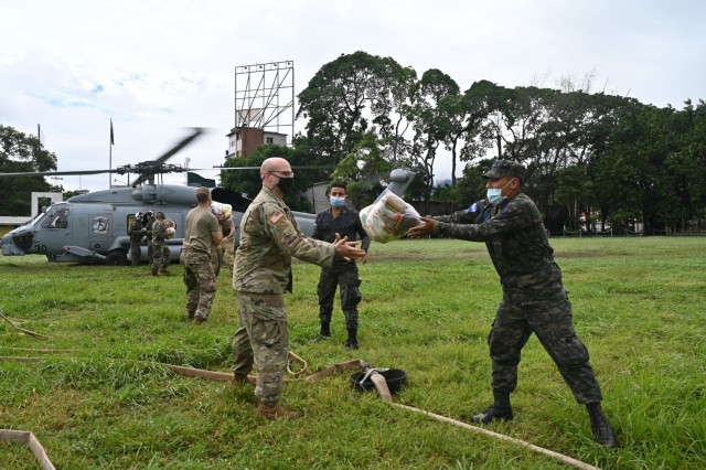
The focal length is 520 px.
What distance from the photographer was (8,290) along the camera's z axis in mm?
10281

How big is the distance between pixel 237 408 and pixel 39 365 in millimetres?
2302

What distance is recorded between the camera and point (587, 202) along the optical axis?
46500mm

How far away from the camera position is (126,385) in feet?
14.6

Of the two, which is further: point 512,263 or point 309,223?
point 309,223

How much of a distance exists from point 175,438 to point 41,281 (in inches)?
386

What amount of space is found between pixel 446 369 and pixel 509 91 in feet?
157

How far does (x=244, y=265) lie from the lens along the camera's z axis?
3982 millimetres

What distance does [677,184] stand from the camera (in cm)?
4438

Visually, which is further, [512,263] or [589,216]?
[589,216]

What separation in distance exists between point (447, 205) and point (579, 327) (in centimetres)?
4016

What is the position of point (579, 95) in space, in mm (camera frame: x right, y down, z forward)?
(20489, -12612, 46688)

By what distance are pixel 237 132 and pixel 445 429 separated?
59.5m

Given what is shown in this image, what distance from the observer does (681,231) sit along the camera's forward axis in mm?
47906

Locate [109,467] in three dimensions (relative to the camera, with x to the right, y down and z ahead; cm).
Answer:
(-150, 143, 319)

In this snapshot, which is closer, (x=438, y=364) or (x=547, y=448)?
(x=547, y=448)

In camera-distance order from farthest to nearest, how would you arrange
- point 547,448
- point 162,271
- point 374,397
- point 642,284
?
point 162,271
point 642,284
point 374,397
point 547,448

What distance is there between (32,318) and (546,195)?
44126 mm

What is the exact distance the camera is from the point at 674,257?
59.8ft

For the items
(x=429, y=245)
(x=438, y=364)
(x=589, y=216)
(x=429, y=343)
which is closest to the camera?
(x=438, y=364)

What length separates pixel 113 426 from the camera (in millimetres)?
3719

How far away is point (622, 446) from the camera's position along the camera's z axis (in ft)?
11.0

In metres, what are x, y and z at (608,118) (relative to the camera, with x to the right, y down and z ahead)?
(24.13, -11.00, 48.81)
